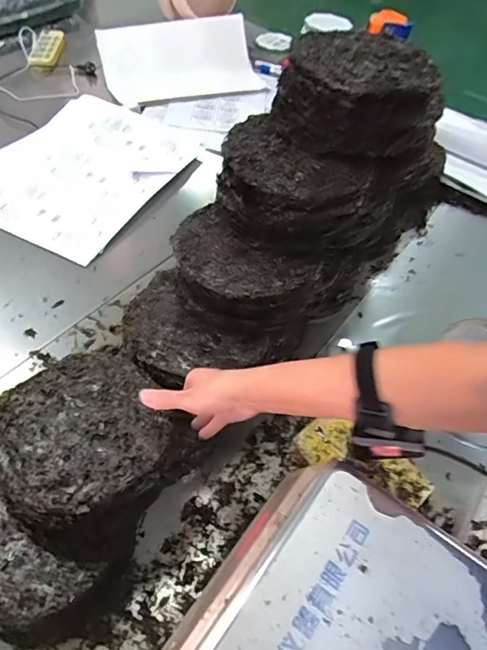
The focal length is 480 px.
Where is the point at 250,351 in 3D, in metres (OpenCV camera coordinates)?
(0.009, 0.037, 0.669)

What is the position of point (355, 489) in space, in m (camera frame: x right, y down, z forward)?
(0.100, 0.147, 0.429)

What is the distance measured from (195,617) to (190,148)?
3.516 ft

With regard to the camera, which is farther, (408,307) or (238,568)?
(408,307)

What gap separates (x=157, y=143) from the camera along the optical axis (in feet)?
4.006

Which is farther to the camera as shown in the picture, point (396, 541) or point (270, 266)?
point (270, 266)

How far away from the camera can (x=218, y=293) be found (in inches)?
24.63

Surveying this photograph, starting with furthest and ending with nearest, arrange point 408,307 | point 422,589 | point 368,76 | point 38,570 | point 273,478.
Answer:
point 408,307 > point 273,478 > point 368,76 > point 38,570 > point 422,589

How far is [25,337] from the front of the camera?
2.762ft

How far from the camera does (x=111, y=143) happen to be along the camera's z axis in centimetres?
119.0

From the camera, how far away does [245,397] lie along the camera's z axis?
0.480 m

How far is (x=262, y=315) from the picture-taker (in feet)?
2.175

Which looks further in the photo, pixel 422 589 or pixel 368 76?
pixel 368 76

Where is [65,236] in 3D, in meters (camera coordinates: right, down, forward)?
(-0.373, -0.185, 0.998)

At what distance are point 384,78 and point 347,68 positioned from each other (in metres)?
0.051

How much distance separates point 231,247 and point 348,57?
11.93 inches

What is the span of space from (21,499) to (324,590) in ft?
1.046

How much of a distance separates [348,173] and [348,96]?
0.097m

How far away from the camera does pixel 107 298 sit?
918mm

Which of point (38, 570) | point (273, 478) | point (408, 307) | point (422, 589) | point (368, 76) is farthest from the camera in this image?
point (408, 307)

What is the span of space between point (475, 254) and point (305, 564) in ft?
3.089

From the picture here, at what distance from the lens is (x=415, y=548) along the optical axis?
0.406 m

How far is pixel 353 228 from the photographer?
754mm
